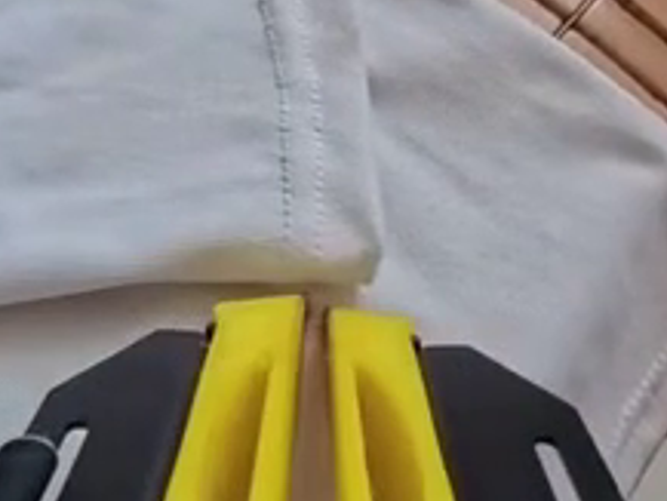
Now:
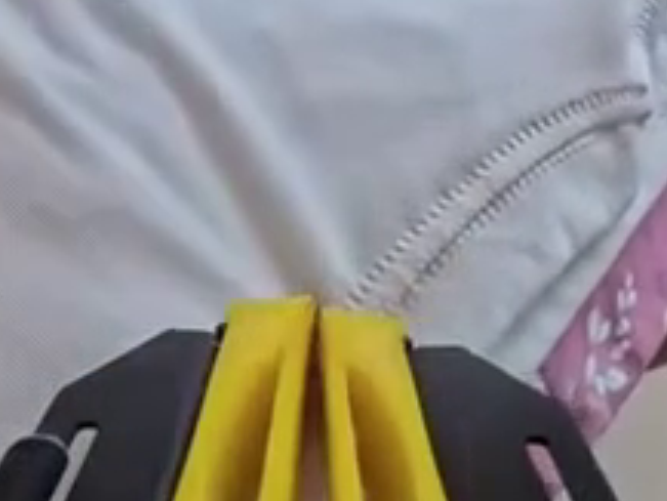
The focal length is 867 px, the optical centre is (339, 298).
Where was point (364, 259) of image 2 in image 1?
out of view
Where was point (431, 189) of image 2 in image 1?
out of view
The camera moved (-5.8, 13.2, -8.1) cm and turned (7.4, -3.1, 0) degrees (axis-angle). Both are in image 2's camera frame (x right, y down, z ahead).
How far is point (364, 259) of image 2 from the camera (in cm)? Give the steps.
Same point in image 1: out of view, so can't triangulate
Depth by eye ≈ 21.6 cm
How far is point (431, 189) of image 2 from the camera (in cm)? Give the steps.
Same point in image 1: out of view, so can't triangulate
Depth by eye ≈ 23.2 cm
